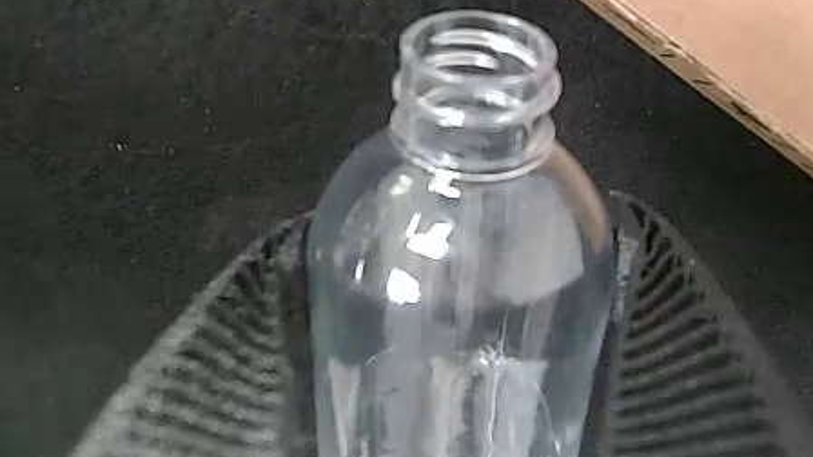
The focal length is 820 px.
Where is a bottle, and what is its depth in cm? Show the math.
Position in the image: (463, 243)
Edges: (311, 291), (610, 291)
Span in pixels = 610 − 311 = 299 px
Real span ≈ 4.2 cm
Depth = focal length × real span ÷ span in pixels = 820 × 4.2 ÷ 299 = 11.5 cm
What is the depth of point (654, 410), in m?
0.09
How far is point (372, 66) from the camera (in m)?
0.21
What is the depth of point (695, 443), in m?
0.09
